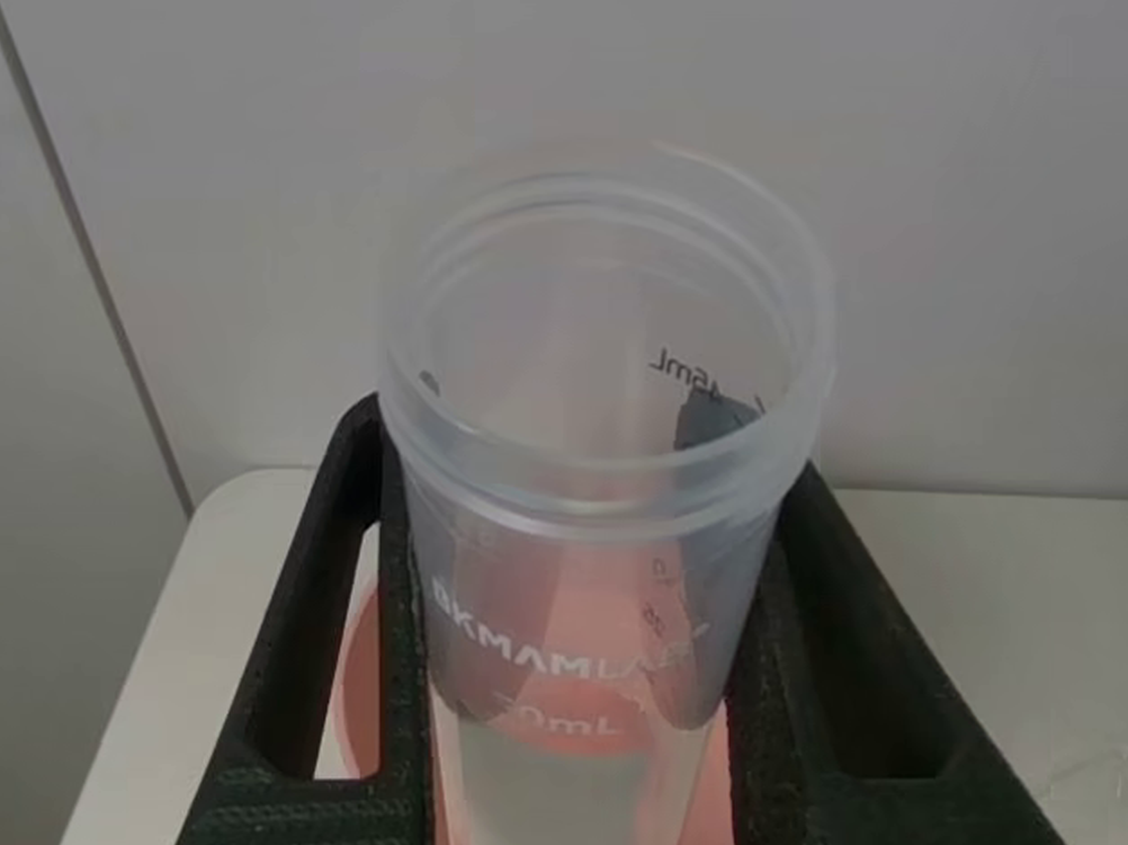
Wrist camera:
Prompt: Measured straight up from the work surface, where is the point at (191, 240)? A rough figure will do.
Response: 117 millimetres

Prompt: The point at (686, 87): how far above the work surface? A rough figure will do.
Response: 166 millimetres

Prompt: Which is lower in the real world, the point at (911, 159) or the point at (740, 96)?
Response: the point at (911, 159)

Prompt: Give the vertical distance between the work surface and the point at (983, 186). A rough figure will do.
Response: 131 millimetres

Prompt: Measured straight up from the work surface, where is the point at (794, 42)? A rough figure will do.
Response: 179 millimetres

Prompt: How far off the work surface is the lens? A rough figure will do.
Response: 340 millimetres

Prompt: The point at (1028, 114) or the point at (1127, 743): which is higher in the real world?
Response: the point at (1028, 114)

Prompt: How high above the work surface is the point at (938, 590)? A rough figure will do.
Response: 0 millimetres

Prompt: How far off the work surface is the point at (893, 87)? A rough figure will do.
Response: 164 millimetres

